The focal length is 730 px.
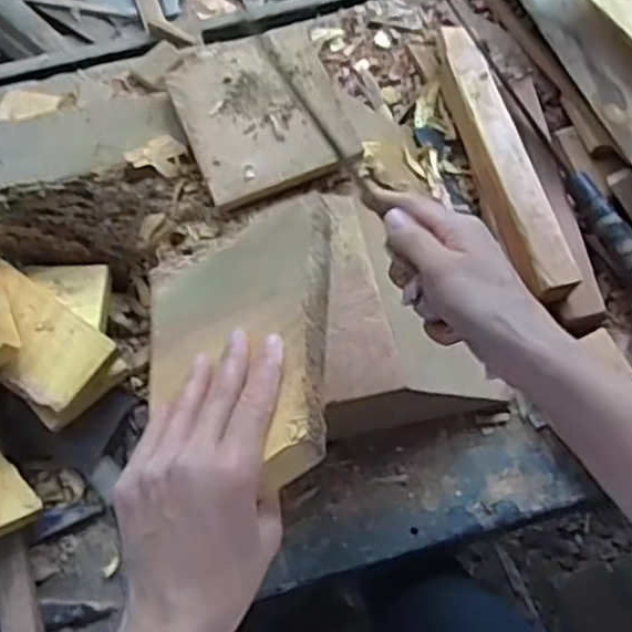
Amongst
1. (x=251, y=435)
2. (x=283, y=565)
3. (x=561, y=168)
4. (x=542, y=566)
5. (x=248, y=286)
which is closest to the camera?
(x=251, y=435)

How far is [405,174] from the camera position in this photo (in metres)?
0.763

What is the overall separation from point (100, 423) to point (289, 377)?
37.0 centimetres

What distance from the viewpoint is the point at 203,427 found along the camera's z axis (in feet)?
1.227

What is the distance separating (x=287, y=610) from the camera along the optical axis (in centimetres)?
124.7

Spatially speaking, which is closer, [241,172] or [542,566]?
[241,172]

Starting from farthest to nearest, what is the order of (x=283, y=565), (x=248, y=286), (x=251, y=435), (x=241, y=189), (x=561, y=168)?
1. (x=561, y=168)
2. (x=283, y=565)
3. (x=241, y=189)
4. (x=248, y=286)
5. (x=251, y=435)

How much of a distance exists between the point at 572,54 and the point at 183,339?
57.8 centimetres

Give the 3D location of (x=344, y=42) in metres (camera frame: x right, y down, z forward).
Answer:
(0.035, -0.338, 0.895)

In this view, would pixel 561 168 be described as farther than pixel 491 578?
No

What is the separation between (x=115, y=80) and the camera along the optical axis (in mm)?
863

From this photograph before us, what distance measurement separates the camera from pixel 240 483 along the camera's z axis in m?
0.348

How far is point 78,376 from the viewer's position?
624 mm

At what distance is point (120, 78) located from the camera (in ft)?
2.838

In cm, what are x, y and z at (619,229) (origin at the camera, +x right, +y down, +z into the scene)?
(30.9, -8.9, 76.5)

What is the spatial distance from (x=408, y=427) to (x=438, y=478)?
56 millimetres

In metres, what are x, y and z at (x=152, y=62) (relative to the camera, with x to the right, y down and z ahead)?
(-0.200, -0.310, 0.873)

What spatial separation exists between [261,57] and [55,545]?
1.578 feet

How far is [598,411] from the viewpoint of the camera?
38.4 centimetres

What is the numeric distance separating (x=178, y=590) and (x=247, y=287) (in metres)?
0.196

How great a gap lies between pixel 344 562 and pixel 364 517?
0.148ft

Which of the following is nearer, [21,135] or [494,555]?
[21,135]

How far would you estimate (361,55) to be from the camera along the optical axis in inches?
35.16
